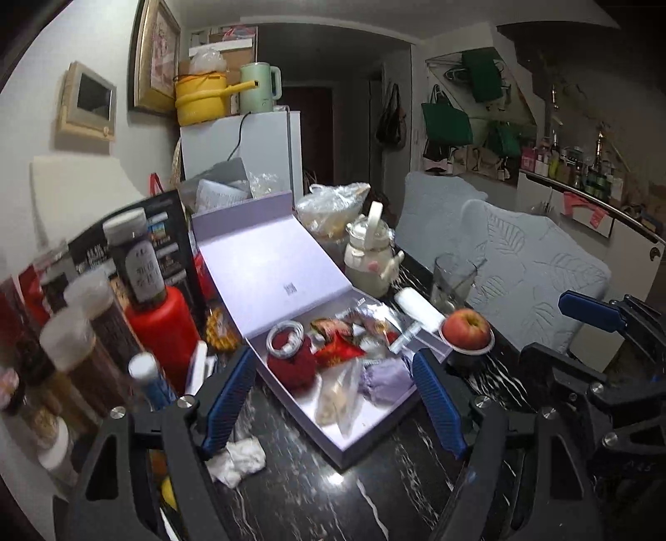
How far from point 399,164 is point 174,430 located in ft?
7.860

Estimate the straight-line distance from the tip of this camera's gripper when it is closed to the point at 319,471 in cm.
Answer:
21.8

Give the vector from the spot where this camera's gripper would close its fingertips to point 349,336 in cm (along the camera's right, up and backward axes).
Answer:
(2.6, -4.7, -25.1)

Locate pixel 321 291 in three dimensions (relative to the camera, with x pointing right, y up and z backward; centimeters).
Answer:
(-1.9, -1.6, -44.7)

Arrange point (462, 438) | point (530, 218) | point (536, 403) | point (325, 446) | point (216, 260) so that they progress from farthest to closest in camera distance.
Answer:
point (530, 218), point (216, 260), point (536, 403), point (325, 446), point (462, 438)

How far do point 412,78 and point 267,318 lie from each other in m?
2.091

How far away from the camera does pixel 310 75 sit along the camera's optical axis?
2666 mm

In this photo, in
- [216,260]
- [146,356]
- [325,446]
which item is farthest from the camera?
[216,260]

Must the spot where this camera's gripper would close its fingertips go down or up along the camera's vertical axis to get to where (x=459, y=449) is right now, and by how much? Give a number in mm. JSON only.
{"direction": "down", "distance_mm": 18}

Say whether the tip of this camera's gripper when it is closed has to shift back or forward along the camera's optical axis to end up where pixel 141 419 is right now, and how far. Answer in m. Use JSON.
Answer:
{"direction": "back", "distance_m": 0.068}

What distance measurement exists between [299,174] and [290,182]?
52 millimetres

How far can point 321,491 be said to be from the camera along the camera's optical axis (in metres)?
0.217

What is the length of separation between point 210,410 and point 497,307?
2.066ft

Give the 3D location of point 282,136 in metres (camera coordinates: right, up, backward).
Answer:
(-0.201, 0.598, -0.916)

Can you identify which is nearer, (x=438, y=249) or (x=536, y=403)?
(x=536, y=403)

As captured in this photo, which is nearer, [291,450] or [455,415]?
[455,415]

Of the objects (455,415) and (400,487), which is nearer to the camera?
(455,415)

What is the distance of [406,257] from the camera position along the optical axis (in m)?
0.705

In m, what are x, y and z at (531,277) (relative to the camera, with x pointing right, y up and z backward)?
(0.458, 0.009, -0.457)

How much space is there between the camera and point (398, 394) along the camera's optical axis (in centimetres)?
30.5

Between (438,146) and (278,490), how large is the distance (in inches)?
85.69

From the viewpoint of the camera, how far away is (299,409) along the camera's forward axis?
0.265m

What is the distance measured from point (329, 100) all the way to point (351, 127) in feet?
2.179

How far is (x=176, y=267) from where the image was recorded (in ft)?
1.187

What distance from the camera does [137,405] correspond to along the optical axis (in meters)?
0.180

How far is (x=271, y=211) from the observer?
513 millimetres

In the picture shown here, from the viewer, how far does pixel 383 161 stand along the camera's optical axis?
7.783ft
